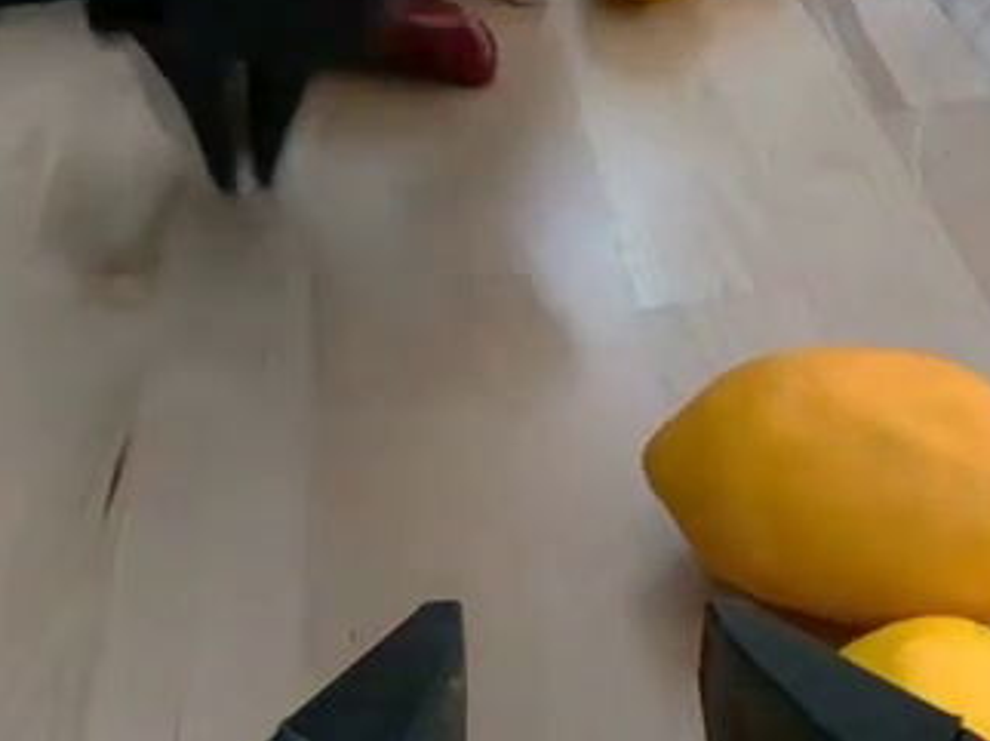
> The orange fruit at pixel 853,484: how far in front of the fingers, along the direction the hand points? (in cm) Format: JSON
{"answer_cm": 7.4}
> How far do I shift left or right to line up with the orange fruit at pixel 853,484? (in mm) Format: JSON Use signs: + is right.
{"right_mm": 57}
